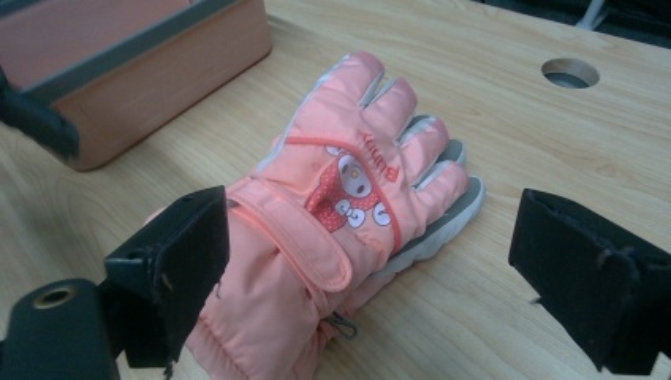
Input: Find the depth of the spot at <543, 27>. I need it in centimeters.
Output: 38.0 cm
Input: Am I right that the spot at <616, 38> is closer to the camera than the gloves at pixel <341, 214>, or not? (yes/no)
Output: No
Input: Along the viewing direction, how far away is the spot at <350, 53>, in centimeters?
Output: 38.5 cm
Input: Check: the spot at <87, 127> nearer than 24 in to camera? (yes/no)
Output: Yes
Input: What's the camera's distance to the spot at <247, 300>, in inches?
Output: 5.5 in
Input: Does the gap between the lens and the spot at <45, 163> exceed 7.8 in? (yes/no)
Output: Yes
